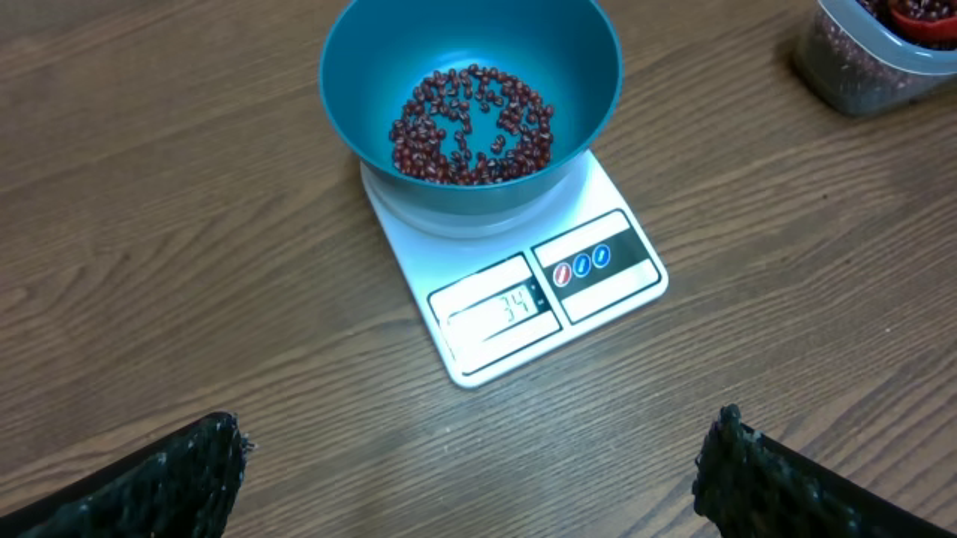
pointing at the blue bowl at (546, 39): required horizontal and vertical move
Reply in plain English.

About 4.4 cm to the right and 6.8 cm up.

Along the tool's pointing axis, how far past the tip is the white scale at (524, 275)? Reply in plain English.

Approx. 20.2 cm.

pointing line of jaws within 4 cm of the white scale

no

With 10 cm more along my pointing direction, would I still be short of the blue bowl?

yes

